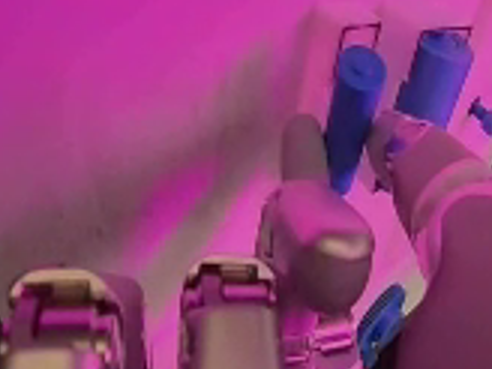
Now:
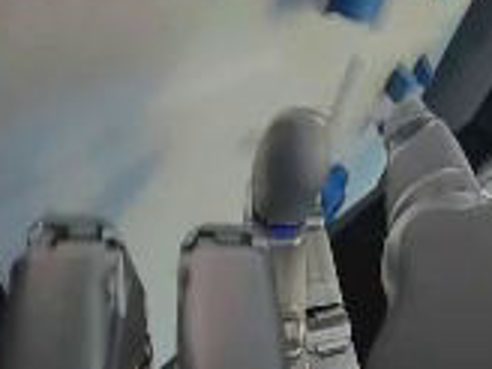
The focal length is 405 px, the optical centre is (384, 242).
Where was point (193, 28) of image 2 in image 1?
[251, 221]
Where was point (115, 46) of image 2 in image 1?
[180, 252]
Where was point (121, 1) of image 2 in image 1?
[182, 218]
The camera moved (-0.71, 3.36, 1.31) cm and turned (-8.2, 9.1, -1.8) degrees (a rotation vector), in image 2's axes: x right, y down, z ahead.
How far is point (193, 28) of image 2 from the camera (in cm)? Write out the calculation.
In image 1: (251, 221)
Lens distortion: too large to triangulate
Depth by eye ≈ 13.5 cm
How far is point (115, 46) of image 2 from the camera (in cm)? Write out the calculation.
In image 1: (180, 252)
Lens distortion: too large to triangulate
Depth by eye ≈ 11.1 cm
